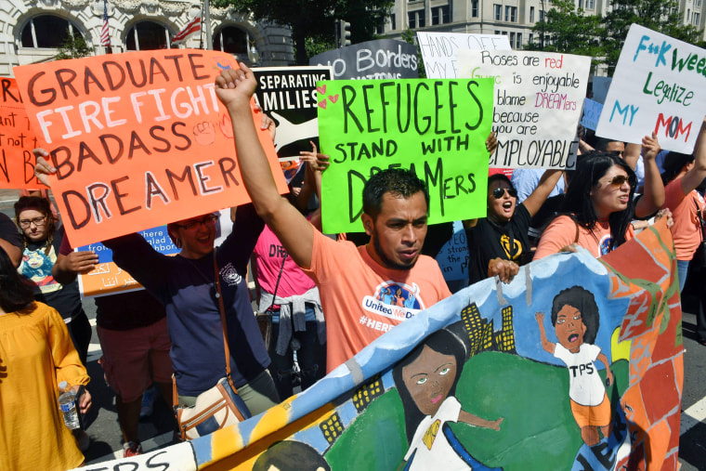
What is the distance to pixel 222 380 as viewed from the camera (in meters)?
2.24

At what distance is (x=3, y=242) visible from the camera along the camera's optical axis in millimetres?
3068

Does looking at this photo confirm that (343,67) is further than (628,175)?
Yes

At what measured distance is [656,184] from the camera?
347 cm

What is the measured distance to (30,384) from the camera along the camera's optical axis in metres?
2.34

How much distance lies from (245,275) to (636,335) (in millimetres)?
1947

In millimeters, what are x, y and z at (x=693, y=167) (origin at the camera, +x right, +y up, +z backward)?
(2625, 523, -3762)

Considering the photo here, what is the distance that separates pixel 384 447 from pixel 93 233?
1426 mm

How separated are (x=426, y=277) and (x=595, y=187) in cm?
139

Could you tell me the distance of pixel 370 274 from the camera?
6.57 ft

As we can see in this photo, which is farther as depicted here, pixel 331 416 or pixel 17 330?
pixel 17 330

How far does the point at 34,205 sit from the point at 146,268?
1893mm

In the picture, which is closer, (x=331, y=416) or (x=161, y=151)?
(x=331, y=416)

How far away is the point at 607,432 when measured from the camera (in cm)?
216

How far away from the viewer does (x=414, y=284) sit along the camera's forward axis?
6.77ft

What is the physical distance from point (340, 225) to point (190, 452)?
4.62 ft

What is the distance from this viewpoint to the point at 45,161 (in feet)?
6.50

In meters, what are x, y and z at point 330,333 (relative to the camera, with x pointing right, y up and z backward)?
(-0.10, -0.41, -2.04)

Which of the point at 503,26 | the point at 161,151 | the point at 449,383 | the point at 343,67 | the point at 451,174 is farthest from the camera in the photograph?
the point at 503,26

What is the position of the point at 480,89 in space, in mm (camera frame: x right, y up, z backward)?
(734, 838, -2805)

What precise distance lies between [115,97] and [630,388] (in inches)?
105

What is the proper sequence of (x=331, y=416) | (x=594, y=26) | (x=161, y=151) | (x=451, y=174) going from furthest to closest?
1. (x=594, y=26)
2. (x=451, y=174)
3. (x=161, y=151)
4. (x=331, y=416)

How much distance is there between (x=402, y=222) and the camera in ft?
6.45
